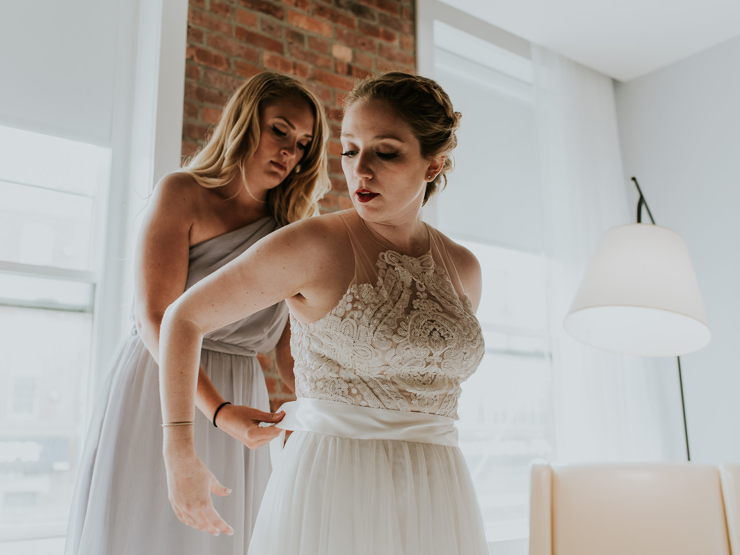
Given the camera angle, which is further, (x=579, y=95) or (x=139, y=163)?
(x=579, y=95)

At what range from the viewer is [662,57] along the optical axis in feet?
14.1

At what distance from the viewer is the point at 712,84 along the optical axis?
4.11 metres

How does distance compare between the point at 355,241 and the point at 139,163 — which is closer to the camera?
the point at 355,241

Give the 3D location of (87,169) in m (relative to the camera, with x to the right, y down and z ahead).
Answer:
(-1.13, -0.43, 2.60)

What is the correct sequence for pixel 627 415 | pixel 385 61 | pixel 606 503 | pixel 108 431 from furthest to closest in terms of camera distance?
pixel 627 415 > pixel 385 61 > pixel 606 503 > pixel 108 431

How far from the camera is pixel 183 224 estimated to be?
60.3 inches

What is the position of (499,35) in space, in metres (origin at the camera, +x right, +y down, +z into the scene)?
(0.80, -1.50, 4.05)

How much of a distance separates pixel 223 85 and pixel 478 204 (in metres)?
1.72

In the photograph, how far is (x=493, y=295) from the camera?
12.6 feet

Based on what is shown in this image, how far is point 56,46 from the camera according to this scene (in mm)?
2549

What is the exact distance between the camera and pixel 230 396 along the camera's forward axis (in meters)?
1.59

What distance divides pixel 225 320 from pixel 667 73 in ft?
13.7

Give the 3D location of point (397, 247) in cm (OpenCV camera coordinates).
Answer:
(6, -6, 132)

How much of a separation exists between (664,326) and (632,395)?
4.88 ft

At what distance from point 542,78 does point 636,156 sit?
92 centimetres

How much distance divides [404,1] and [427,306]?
9.11 ft

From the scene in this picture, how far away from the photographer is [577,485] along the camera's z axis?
221cm

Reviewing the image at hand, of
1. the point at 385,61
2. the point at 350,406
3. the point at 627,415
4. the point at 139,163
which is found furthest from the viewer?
the point at 627,415

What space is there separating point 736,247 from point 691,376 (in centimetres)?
82

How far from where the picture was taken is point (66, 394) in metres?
2.43

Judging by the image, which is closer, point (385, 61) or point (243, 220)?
point (243, 220)

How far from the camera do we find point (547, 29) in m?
4.00
